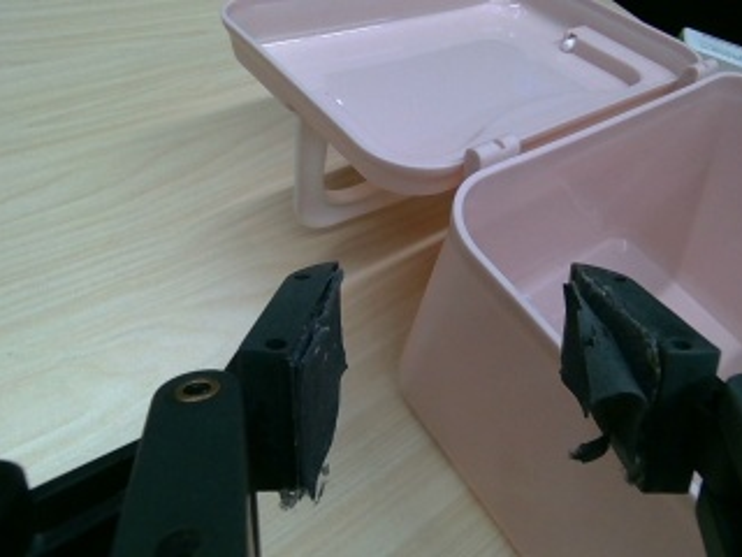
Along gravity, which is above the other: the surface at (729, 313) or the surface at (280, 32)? The surface at (280, 32).
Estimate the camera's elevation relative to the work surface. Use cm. About 23.7 cm.
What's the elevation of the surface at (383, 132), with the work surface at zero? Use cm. About 9.2 cm.
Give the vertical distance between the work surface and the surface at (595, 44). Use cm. About 10.1 cm.
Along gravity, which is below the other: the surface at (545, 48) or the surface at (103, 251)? The surface at (103, 251).
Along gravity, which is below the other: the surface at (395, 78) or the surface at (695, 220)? The surface at (695, 220).
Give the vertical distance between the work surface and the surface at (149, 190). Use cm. About 0.0 cm.
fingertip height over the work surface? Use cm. About 14.6 cm.
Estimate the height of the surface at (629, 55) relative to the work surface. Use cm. About 10.6 cm.
